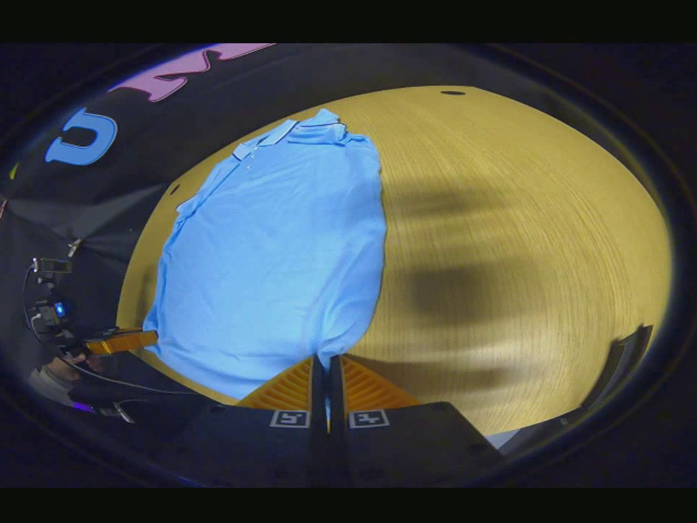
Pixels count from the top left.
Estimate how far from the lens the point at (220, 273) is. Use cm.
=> 23.3
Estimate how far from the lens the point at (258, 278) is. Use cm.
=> 21.1
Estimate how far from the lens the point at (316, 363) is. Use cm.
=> 13.0
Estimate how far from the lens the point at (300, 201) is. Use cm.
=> 23.8
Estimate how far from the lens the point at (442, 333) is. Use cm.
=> 13.6
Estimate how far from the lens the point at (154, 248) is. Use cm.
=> 38.4
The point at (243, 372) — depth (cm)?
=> 16.4
